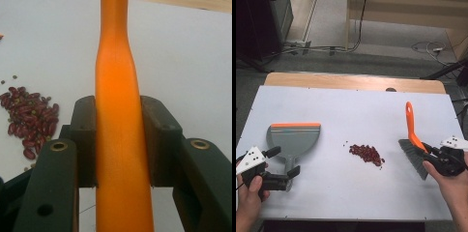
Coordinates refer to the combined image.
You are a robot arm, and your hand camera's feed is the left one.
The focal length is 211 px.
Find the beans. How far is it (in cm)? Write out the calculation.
Pixel: (29, 118)
Opposite edges: (9, 135), (47, 97)
Span in the image = √((47 − 9)² + (135 − 97)²) = 54 px
True span ≈ 6.4 cm
Distance from the camera = focal length × true span ÷ span in the image = 211 × 6.4 ÷ 54 = 25.0 cm
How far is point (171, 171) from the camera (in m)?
0.080
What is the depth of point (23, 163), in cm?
21.4
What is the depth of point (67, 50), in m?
0.319
